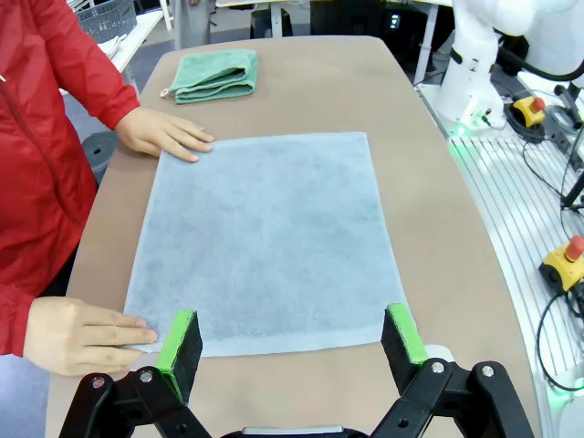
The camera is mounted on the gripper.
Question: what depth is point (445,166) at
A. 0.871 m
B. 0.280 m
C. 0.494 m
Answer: C

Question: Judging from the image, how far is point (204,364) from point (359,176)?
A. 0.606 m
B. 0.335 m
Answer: B

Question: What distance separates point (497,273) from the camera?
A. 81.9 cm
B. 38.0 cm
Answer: B

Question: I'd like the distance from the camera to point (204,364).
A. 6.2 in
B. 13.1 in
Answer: B

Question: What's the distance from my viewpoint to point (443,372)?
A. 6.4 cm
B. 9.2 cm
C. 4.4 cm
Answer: B

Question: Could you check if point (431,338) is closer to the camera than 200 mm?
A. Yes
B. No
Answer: B

